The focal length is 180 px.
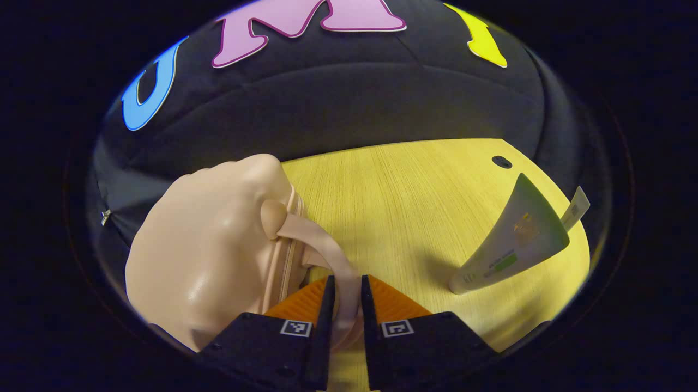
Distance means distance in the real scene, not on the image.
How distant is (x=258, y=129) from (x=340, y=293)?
38.4cm

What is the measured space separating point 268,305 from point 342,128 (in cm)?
37.4

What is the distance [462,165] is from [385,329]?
374mm

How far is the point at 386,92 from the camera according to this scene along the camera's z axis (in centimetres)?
28.1

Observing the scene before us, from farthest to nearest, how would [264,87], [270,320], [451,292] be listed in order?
[264,87], [451,292], [270,320]

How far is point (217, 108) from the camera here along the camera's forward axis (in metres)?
0.24

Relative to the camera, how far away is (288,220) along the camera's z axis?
146 millimetres

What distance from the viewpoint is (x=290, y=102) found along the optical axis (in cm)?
28.3

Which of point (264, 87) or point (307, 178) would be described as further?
point (307, 178)

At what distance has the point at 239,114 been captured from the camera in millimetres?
278

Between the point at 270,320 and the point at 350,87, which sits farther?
the point at 350,87

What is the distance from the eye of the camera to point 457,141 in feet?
1.25

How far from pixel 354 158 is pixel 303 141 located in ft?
0.42

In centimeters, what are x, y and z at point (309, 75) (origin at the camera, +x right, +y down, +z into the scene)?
(-7.2, -25.5, 23.7)

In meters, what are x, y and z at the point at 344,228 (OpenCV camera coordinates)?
(-0.006, 0.051, 0.259)

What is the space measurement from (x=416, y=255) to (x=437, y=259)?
0.03m

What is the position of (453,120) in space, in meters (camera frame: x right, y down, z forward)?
(0.256, -0.217, 0.331)

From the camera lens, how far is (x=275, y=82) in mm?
236

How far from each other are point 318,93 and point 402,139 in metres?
0.24

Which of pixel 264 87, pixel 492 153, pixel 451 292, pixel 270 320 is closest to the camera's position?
pixel 270 320

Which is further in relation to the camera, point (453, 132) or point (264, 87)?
point (453, 132)

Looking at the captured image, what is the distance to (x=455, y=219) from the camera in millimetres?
229

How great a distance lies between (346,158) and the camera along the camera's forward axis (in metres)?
0.40
